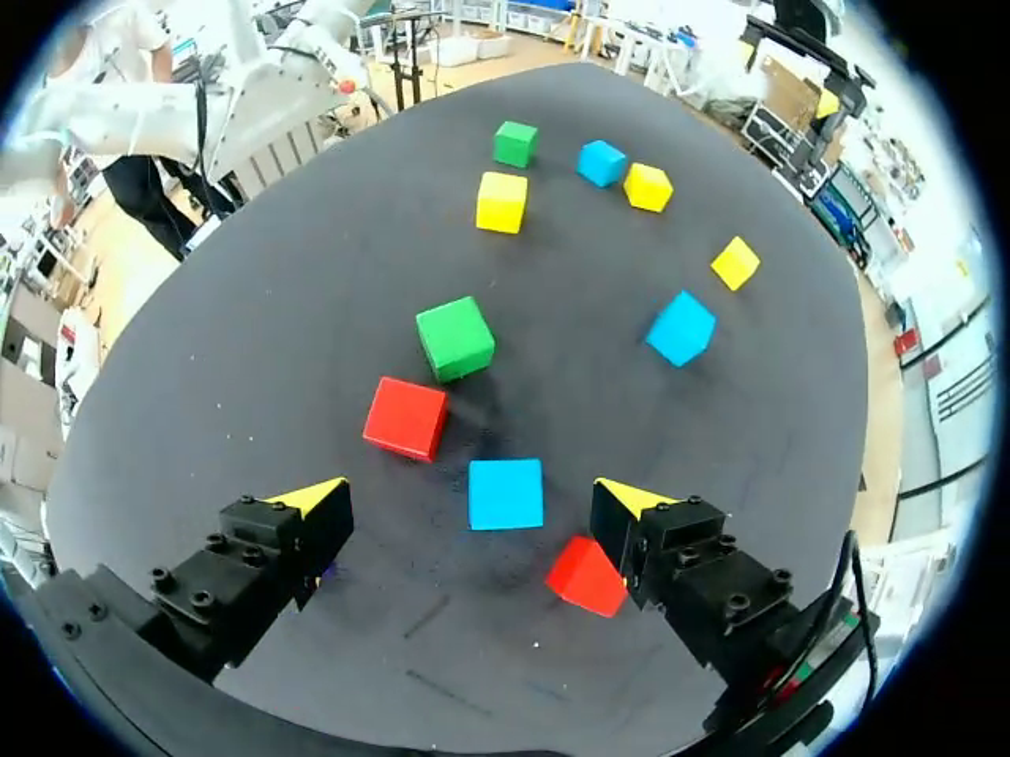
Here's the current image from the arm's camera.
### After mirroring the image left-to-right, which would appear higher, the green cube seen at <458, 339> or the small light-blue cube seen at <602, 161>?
the small light-blue cube

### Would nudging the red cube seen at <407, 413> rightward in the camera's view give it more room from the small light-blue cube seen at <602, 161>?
no

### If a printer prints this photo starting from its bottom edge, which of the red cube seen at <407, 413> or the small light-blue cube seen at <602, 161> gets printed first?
the red cube

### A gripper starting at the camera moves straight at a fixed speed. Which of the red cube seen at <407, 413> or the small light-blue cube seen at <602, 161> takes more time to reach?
the small light-blue cube

